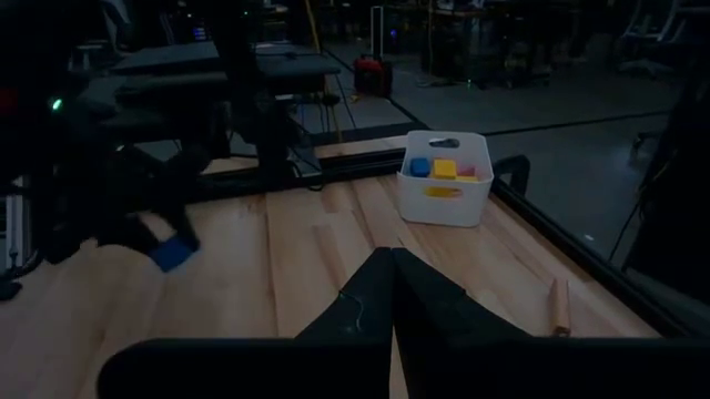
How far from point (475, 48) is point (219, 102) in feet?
14.130

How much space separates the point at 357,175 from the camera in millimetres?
691

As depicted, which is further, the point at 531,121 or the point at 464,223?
the point at 531,121

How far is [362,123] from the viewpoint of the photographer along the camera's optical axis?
339.4cm

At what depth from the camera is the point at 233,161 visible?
74.4 centimetres

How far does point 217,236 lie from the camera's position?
0.541 meters

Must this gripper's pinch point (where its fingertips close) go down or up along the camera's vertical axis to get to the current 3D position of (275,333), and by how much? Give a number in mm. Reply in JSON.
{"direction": "down", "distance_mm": 123}

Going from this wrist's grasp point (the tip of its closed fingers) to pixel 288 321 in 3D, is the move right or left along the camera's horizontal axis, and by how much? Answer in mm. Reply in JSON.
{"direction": "left", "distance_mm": 88}

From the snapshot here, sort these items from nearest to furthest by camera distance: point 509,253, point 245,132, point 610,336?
point 610,336 < point 509,253 < point 245,132

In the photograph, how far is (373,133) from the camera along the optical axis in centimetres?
319.7

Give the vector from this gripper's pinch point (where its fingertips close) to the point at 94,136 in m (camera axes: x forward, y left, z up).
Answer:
(0.227, 0.259, 0.079)

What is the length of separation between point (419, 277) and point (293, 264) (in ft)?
1.367

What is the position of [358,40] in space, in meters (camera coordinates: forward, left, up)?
(5.158, -0.005, 2.306)

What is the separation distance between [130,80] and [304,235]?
2.260ft

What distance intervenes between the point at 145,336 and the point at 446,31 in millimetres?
4895

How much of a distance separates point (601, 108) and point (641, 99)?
65.4 centimetres

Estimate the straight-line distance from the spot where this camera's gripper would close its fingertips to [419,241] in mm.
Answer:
418

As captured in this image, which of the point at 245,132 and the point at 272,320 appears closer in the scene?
the point at 272,320

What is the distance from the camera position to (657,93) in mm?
4090

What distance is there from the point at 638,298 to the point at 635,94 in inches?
190.59

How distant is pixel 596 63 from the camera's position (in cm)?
475.9

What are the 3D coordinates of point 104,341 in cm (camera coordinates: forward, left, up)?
(38.2, 27.1, -15.1)

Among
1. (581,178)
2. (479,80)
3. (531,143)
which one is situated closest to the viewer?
(581,178)

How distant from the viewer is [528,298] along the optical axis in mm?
419

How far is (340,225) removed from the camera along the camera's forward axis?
22.03 inches

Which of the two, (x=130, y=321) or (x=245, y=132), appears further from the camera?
(x=245, y=132)

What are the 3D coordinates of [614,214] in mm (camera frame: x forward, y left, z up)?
(2100, -1501, -78)
